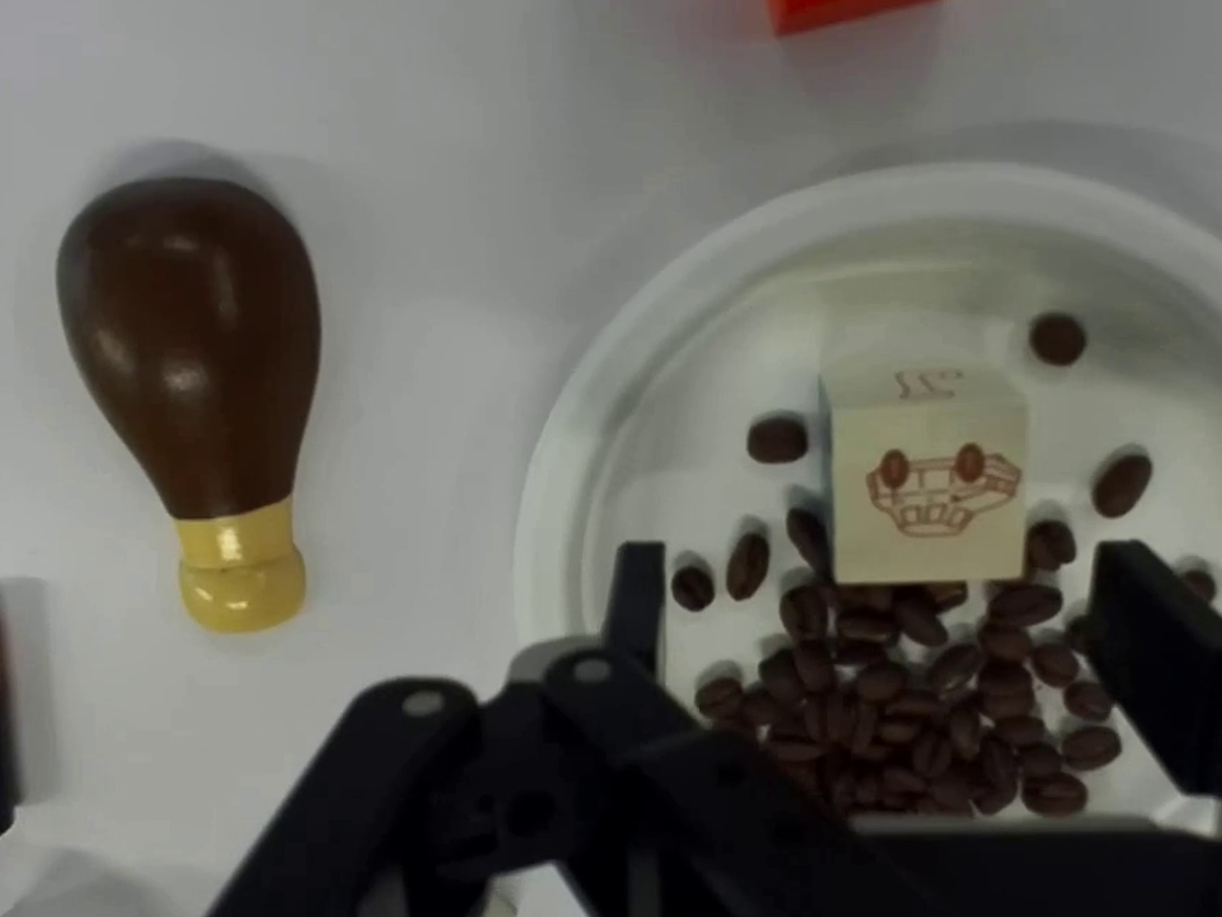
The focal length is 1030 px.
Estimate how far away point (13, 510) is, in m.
0.20
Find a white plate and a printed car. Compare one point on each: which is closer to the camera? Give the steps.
White plate: at (554, 478), depth ≈ 18.6 cm
Printed car: at (930, 490), depth ≈ 15.8 cm
Compare the depths: 15.8 < 18.6
Answer: printed car
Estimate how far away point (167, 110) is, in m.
0.18
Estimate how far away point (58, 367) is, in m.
0.20
